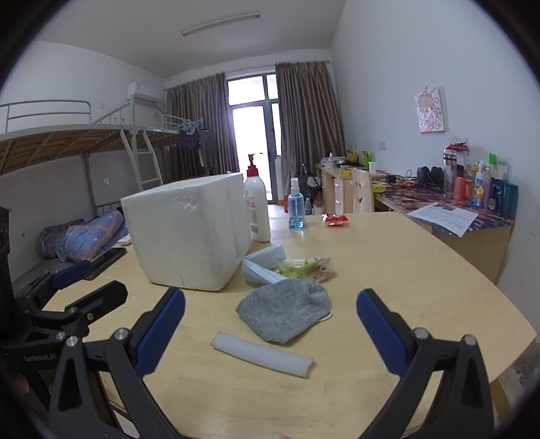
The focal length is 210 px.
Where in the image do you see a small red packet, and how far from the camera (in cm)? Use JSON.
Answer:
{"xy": [335, 220], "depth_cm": 51.1}

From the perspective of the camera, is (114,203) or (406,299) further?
(114,203)

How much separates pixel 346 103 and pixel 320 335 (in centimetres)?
352.2

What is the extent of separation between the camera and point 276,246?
1.169ft

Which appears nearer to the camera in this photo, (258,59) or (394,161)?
(394,161)

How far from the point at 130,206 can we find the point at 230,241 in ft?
0.59

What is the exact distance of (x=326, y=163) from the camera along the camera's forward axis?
269.9 cm

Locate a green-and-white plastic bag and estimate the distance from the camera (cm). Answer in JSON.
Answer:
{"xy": [309, 265], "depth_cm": 29.0}

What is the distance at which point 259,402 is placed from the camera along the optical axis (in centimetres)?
13.5

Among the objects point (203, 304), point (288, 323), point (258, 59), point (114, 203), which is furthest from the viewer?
point (258, 59)

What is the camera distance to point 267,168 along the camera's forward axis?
3.85 m

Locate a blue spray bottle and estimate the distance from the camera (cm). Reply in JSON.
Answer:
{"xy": [296, 208], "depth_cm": 51.6}

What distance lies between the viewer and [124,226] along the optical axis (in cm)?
151.7

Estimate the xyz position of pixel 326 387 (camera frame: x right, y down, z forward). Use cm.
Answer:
(5.1, 14.1, 14.2)

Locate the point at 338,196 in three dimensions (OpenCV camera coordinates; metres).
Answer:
(0.637, -0.313, 1.846)

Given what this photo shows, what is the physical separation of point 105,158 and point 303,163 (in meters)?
3.26

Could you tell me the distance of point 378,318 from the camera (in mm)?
81

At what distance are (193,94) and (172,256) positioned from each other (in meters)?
4.27

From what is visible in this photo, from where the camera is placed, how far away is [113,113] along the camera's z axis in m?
2.07

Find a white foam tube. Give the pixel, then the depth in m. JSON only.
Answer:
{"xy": [262, 353], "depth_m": 0.182}

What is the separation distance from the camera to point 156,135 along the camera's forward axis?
2.28 metres

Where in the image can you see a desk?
(473, 230)

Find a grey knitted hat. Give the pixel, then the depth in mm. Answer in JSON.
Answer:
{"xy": [284, 314], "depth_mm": 225}
